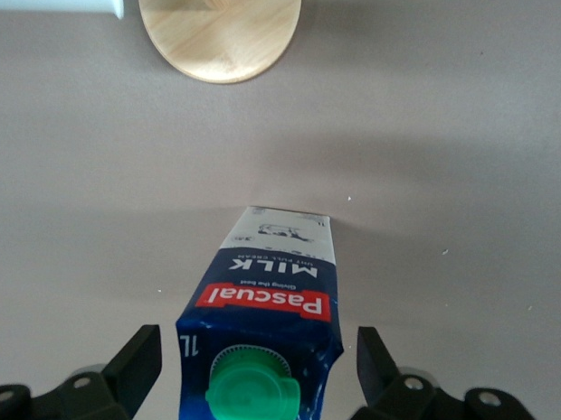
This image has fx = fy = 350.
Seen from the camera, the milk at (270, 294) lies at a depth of 6 inches.
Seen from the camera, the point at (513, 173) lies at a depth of 12 inches.
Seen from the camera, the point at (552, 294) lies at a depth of 13 inches.
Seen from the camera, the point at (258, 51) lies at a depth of 11 inches.
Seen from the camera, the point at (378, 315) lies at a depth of 13 inches.
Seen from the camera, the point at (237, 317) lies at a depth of 6 inches.
